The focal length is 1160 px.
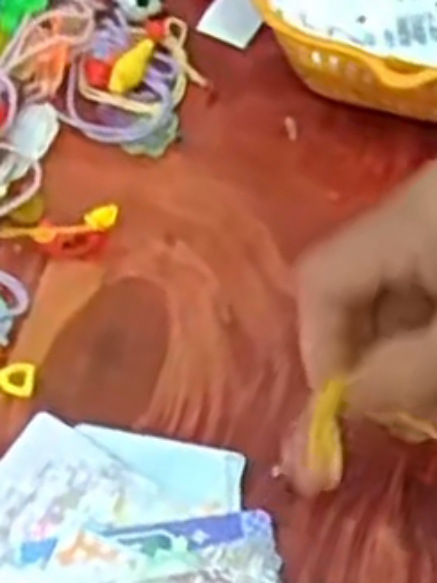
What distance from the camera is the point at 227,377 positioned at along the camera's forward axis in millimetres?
423

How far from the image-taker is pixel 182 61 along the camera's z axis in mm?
491

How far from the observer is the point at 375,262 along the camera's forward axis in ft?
1.108

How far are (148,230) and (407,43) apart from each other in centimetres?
12.5

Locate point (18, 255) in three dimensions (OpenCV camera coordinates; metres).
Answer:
(-0.076, -0.013, 0.450)

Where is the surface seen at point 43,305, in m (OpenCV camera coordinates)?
(-0.065, 0.005, 0.441)

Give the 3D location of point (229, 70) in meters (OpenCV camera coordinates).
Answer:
(0.005, -0.093, 0.492)

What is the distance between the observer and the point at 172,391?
0.423 m

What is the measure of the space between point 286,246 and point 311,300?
0.313 feet

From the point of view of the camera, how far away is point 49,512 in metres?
0.390

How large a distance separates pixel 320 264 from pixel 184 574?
0.112m

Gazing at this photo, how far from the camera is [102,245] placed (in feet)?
1.487

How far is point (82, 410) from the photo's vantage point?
1.383ft

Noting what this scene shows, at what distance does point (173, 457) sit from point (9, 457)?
0.056 m

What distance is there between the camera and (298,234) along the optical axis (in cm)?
45.2

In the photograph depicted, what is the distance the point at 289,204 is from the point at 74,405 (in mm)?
116

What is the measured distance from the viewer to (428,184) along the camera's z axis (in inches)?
13.42

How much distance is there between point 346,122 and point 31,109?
0.422 feet
